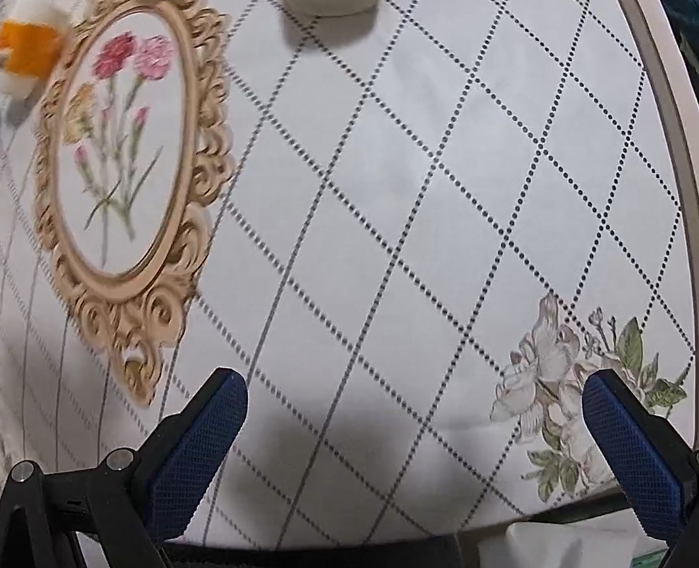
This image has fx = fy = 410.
Say whether pixel (390, 235) is located less than 40 centimetres from the camera that shot this.
A) Yes B) No
A)
How far away does pixel (495, 343) sit from the point where this was shot?
A) 34.8 centimetres B) 21.5 centimetres C) 8.2 centimetres D) 13.3 centimetres
B)
Estimate the real-world distance between pixel (269, 510) and pixel (212, 274).
A) 41.4 centimetres B) 16.0 centimetres C) 66.7 centimetres D) 25.7 centimetres
B)
I need to know which is nearer the camera, pixel (657, 520) or pixel (419, 490).
A) pixel (419, 490) B) pixel (657, 520)
B)
Depth estimate for pixel (567, 167), please.
A) 97.3 centimetres B) 44.5 centimetres C) 213.0 centimetres D) 20.3 centimetres
D)
How far off is pixel (269, 510) from whoever took this picture?
A) 24.1 centimetres B) 34.0 centimetres
A)
